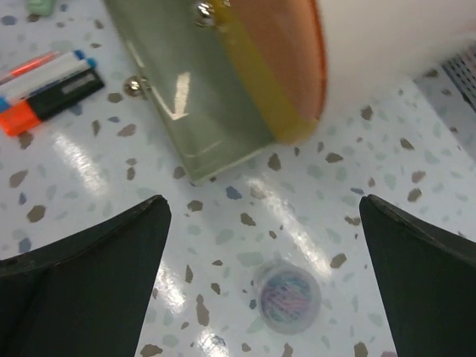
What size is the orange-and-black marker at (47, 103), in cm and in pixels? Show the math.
Actual size ≈ 10.4 cm
Edge pixels: (2, 128), (98, 75)
Size in the image = √((98 - 2)² + (128 - 75)²) = 110 px
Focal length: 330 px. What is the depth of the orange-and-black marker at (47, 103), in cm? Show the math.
Depth = focal length · actual size / size in the image = 330 · 10.4 / 110 = 31.2 cm
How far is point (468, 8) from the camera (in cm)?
19.1
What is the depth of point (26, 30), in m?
0.355
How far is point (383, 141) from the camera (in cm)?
39.2
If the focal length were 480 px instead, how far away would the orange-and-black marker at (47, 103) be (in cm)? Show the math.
Depth = focal length · actual size / size in the image = 480 · 10.4 / 110 = 45.4 cm
